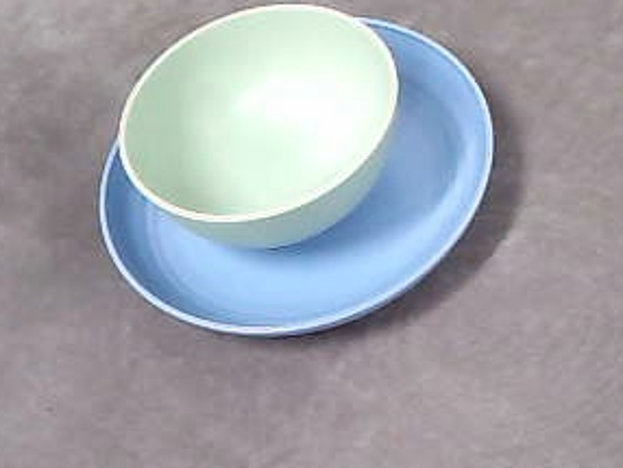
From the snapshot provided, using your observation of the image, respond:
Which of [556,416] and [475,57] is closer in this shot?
[556,416]

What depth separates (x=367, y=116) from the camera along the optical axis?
48.1cm

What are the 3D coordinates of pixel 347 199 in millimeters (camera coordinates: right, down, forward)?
(16, -16, 444)

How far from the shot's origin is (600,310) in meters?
0.431

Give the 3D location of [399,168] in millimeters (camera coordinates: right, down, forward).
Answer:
(43, -32, 485)

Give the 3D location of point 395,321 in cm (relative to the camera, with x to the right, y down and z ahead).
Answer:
(3.9, 4.0, 45.1)

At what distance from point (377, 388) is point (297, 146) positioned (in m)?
0.142

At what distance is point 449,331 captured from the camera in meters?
0.440

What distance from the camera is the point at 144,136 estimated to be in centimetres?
48.5

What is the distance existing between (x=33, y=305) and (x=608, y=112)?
0.306 m

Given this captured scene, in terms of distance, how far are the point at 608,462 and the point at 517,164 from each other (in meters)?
0.162

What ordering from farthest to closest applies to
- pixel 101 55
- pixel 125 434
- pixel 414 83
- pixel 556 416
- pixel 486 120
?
pixel 101 55 → pixel 414 83 → pixel 486 120 → pixel 125 434 → pixel 556 416

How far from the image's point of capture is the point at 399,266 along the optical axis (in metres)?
0.461

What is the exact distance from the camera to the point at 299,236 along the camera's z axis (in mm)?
452

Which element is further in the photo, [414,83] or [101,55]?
[101,55]

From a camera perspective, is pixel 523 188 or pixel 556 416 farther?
pixel 523 188

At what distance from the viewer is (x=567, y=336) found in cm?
42.6

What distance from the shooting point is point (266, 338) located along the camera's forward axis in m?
0.461

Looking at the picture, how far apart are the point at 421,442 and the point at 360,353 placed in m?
0.054

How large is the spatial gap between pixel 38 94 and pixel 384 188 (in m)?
0.237

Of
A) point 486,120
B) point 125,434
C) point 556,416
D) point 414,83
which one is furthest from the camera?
point 414,83

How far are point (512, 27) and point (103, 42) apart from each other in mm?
245

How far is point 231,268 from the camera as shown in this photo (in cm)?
48.1
